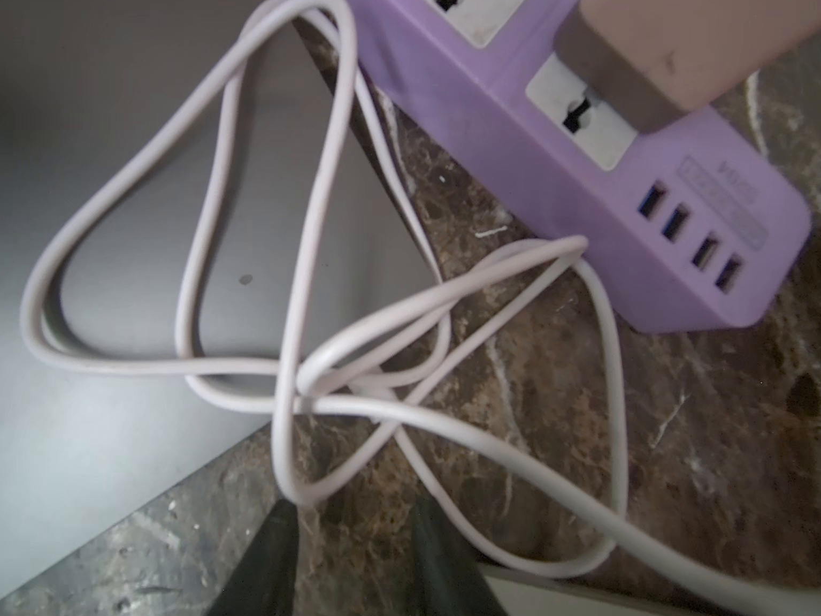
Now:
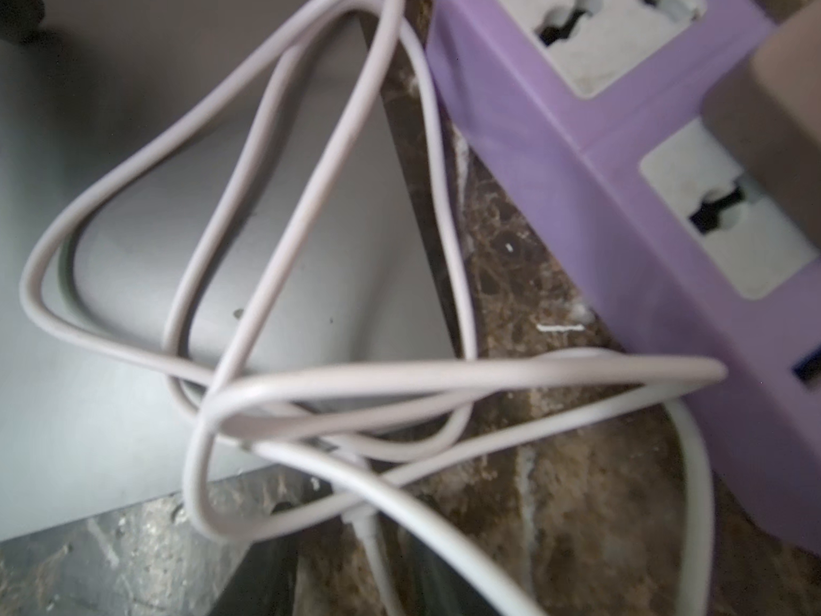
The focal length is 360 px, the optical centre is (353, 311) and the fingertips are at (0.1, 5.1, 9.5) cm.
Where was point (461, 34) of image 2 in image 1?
[381, 10]
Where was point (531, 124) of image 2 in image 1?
[447, 75]
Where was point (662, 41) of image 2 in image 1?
out of view
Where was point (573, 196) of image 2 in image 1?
[486, 125]
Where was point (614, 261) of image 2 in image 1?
[522, 167]
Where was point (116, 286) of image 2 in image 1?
[113, 315]
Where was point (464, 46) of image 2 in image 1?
[386, 20]
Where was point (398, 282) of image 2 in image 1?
[383, 235]
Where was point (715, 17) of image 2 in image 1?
out of view
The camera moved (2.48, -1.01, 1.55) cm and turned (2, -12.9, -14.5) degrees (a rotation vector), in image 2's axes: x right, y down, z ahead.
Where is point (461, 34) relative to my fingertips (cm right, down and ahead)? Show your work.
Match in image 1: (381, 10)
Lens distortion: small, but non-square pixels can throw off triangulation
Depth by eye: about 8.5 cm
Right of the camera: about 2.6 cm
Down from the camera: about -6.1 cm
From the fingertips = (right, down, depth) - fingertips = (2.6, -6.1, 8.5) - (0.1, 5.1, 9.5) = (2.5, -11.2, -1.0) cm
If I closed now, would that point be between the fingertips? no
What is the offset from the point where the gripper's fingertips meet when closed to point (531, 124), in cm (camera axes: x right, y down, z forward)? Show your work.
Match in image 1: (447, 75)
Lens distortion: small
Without the rotation = (447, 75) rotated by (-2, 12.9, 14.5) degrees = (599, 112)
Disparity in x = 599 - 531 = 68 px
Pixels from centre = 599 - 353 = 246 px
Depth = (focal length * move right - pixels from centre * move ahead) / disparity = (360 * 2.48 - 246 * 1.55) / 68 = (892.8 - 381.3) / 68 = 511.5 / 68 = 7.5 cm
Right of the camera: about 3.7 cm
Down from the camera: about -3.7 cm
From the fingertips = (right, down, depth) - fingertips = (3.7, -3.7, 7.5) - (0.1, 5.1, 9.5) = (3.6, -8.8, -2.0) cm
If I closed now, would that point be between the fingertips? no
